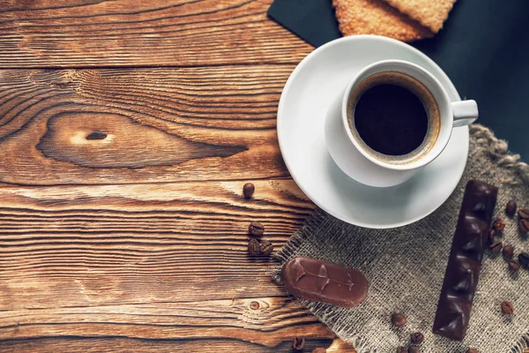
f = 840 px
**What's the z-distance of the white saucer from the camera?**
about 62.8 centimetres

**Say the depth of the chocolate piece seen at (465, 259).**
about 66.9 centimetres

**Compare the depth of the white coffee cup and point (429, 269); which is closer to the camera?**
the white coffee cup

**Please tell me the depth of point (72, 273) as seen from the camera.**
about 66.9 centimetres

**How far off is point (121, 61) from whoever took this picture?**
about 67.6 centimetres

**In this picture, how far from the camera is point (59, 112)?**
about 67.1 centimetres

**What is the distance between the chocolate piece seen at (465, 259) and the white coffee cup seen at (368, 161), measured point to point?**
about 14.7 centimetres

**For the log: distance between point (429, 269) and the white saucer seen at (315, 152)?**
about 14.5 centimetres

